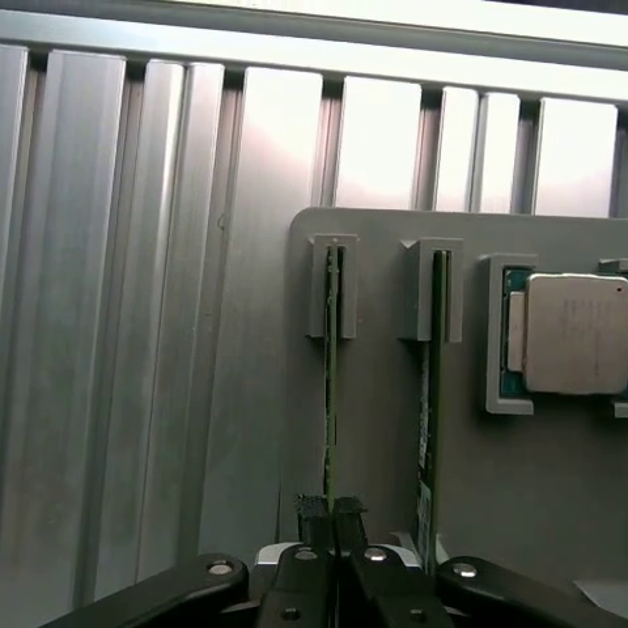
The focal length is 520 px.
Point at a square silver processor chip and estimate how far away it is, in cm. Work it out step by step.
Pixel: (576, 313)
Edges: (576, 394), (579, 275)
Size in pixels = sqrt((579 - 576)^2 + (394 - 275)^2) = 119 px
Physical size ≈ 4.3 cm
Distance = focal length * physical size / size in pixels = 520 * 4.3 / 119 = 18.8 cm
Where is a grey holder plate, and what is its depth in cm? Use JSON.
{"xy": [564, 493], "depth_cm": 19.8}
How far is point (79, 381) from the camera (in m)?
0.203
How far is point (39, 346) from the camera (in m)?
0.203
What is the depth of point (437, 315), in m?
0.174
